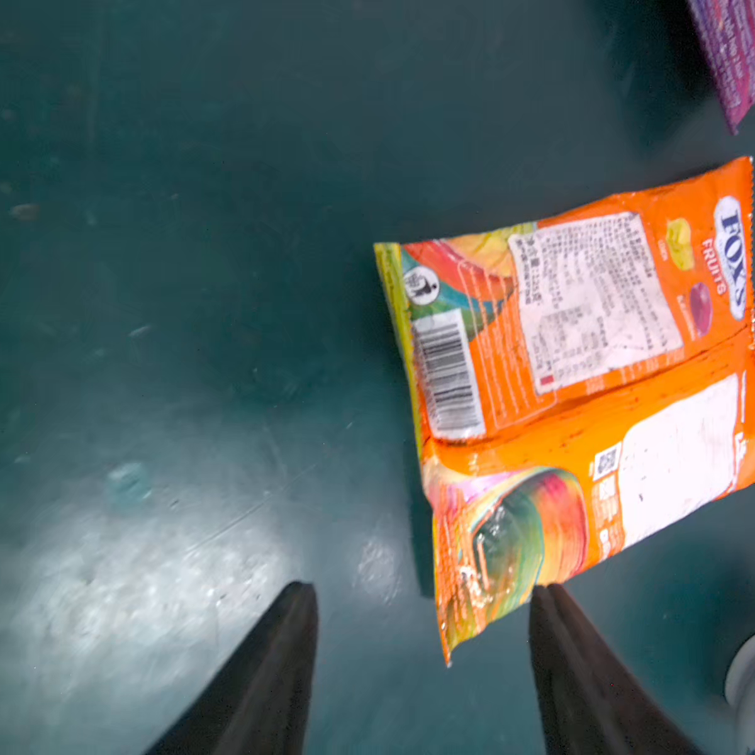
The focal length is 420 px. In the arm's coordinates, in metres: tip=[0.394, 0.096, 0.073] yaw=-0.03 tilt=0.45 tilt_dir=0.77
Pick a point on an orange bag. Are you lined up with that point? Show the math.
Orange bag: at (593, 404)
Spot straight below the gripper: (364, 495)
Offset right in the image ~ 0.074 m
Offset up in the image ~ 0.032 m
Image right, in the arm's axes = (cos(yaw), sin(yaw)) = (cos(-0.03), sin(-0.03)) = (1.000, -0.030)
Image up, in the arm's axes = (-sin(yaw), cos(yaw)) = (0.030, 1.000)
Move = offset right * image right + offset up * image up = 0.074 * (1.000, -0.030) + 0.032 * (0.030, 1.000) = (0.075, 0.030) m
New position = tip + move = (0.394, 0.096) + (0.075, 0.030) = (0.469, 0.126) m
Length of the move = sqrt(0.075**2 + 0.030**2) = 0.081 m
Lined up (within 0.02 m)? 0.081 >= 0.02, so no
